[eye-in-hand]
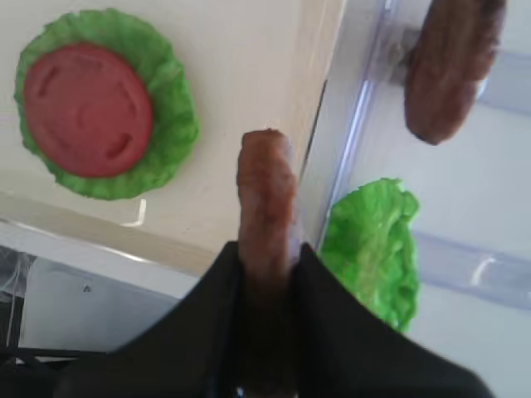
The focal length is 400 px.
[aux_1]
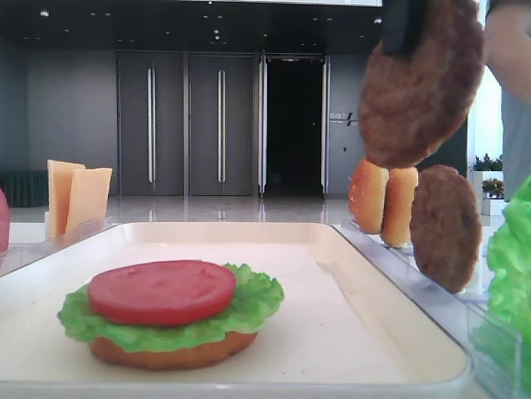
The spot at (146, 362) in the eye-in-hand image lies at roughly 61 mm from the camera.
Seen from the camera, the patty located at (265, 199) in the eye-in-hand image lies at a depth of 100 mm.
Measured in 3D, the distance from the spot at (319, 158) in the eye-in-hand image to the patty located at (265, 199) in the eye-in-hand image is 175 mm.
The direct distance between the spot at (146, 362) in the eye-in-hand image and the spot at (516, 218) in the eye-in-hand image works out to 272 mm.
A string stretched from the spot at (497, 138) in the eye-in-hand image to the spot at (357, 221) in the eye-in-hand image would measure 100 mm.
